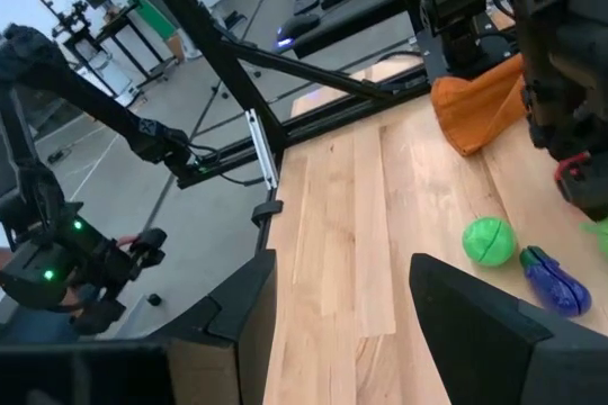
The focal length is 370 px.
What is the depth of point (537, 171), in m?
0.427
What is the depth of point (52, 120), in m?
5.568
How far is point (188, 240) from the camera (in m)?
2.294
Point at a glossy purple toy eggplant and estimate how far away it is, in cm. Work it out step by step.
Location: (564, 297)
Endpoints: (539, 297), (563, 271)
Size in the image = sqrt((563 - 539)^2 + (297 - 271)^2) = 35 px
Actual size ≈ 3.0 cm
Depth = focal length * actual size / size in the image = 370 * 3.0 / 35 = 31.7 cm
